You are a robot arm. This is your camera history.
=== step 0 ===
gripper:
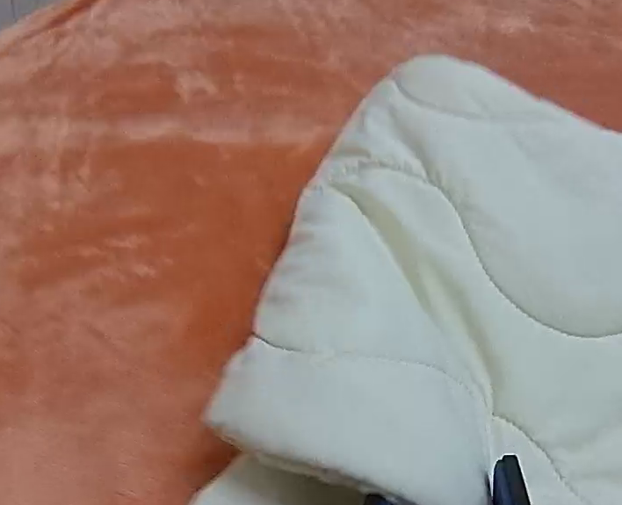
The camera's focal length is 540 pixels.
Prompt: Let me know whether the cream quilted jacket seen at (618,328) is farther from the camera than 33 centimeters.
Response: no

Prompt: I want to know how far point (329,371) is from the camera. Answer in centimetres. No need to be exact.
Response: 13 centimeters

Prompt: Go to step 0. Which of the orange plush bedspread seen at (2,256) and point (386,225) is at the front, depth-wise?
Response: point (386,225)

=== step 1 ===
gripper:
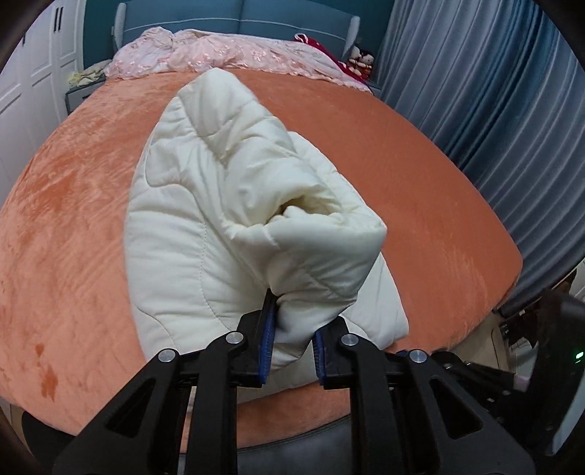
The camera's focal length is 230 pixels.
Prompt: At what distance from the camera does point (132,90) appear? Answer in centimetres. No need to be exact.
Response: 66 centimeters

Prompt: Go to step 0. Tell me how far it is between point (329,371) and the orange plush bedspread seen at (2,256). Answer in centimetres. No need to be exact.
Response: 17 centimeters

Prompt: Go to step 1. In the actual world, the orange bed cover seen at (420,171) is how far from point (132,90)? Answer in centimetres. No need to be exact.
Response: 122 centimeters

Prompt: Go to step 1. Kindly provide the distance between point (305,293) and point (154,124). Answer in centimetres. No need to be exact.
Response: 64 centimeters

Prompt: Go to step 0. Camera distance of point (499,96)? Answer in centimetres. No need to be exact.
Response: 22 centimeters

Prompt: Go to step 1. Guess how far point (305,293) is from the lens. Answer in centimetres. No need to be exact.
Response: 9 centimeters

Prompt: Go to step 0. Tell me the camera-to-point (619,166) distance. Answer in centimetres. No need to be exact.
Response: 20 centimeters

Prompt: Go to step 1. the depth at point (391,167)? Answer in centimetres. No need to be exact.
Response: 58 centimeters

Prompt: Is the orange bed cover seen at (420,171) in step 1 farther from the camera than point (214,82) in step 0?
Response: yes

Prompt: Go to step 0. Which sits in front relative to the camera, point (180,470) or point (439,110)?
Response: point (180,470)

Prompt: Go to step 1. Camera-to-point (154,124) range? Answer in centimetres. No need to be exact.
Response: 48 centimeters

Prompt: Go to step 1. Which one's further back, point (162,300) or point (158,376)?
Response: point (162,300)

